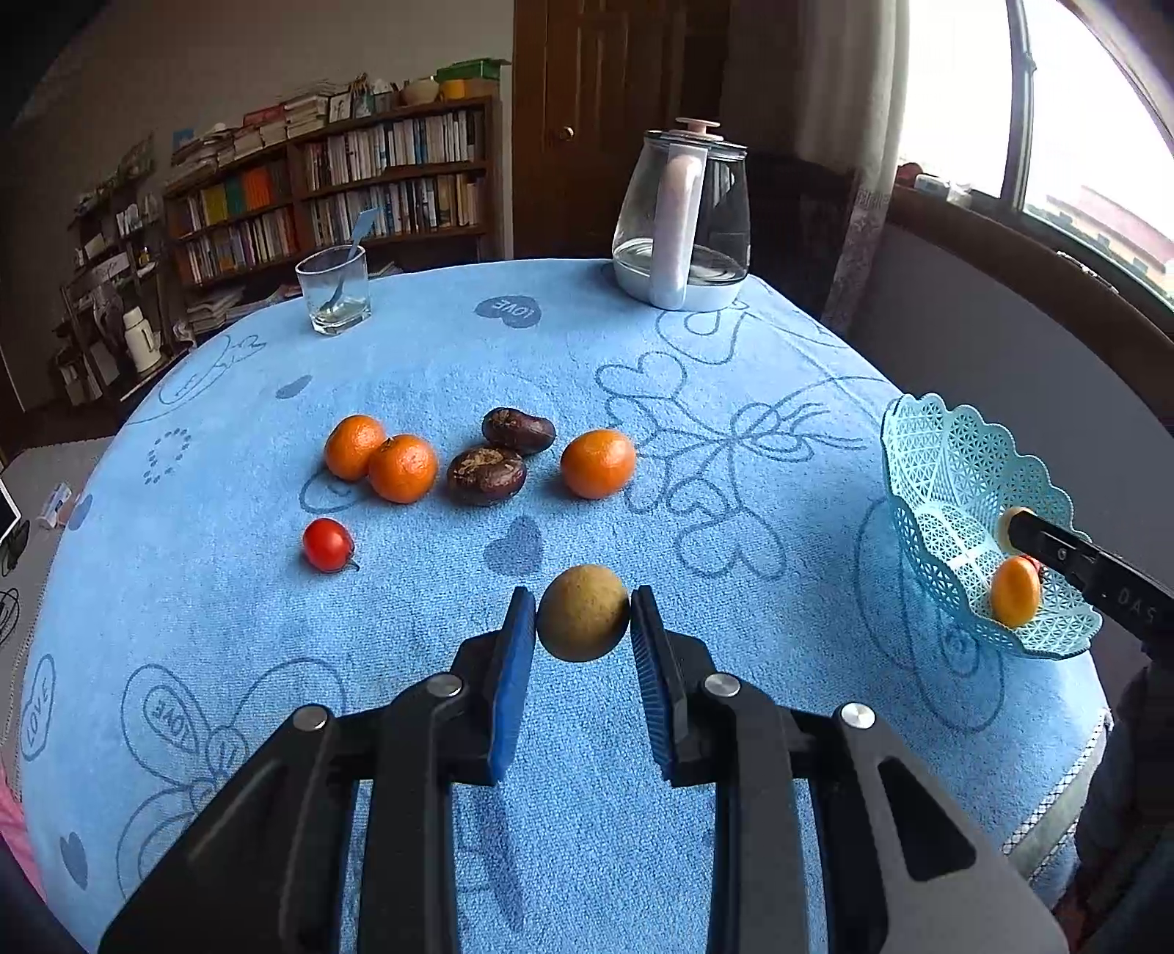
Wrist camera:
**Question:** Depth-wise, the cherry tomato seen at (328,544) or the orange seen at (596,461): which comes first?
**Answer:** The cherry tomato

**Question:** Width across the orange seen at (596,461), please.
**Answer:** 4.2 centimeters

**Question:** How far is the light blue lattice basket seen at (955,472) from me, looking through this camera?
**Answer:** 26.1 centimeters

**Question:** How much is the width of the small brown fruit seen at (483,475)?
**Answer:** 4.2 centimeters

